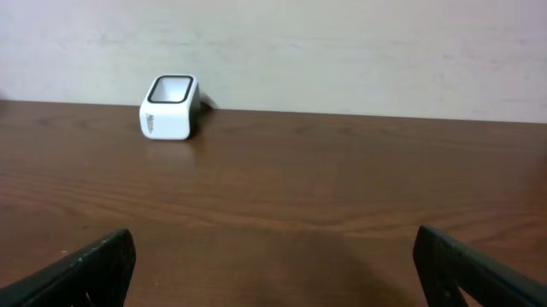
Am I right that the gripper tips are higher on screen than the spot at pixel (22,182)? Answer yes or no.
No.
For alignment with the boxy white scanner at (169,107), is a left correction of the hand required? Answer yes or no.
yes
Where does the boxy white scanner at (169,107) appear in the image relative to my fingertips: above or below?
The boxy white scanner at (169,107) appears above the fingertips in the image.
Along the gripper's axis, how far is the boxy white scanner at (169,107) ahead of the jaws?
0.386 m ahead.
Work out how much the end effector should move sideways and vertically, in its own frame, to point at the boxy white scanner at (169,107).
You'd move 0.174 m to the left and 0.053 m down.
